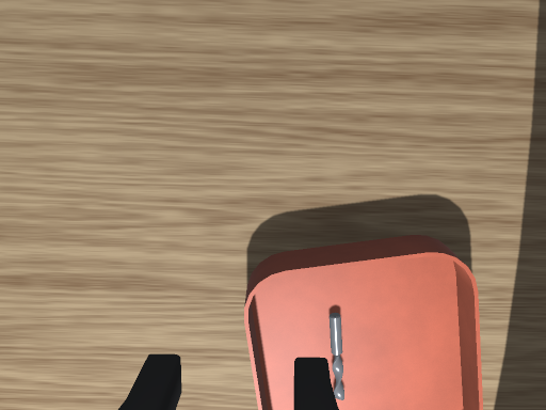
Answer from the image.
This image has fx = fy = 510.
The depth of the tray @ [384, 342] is 41.2 cm.
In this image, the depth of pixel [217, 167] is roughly 37.9 cm.
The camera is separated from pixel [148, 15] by 35.3 cm.
